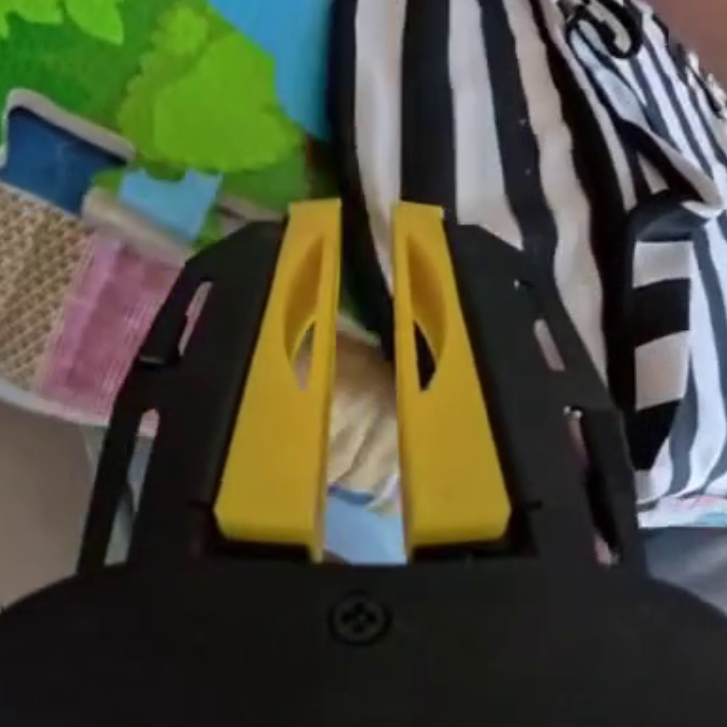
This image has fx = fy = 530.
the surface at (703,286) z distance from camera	42.2 centimeters
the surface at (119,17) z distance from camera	19.5 centimeters
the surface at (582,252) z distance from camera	33.2 centimeters
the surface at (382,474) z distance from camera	29.9 centimeters
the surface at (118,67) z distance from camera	19.3 centimeters
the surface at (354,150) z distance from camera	24.3 centimeters
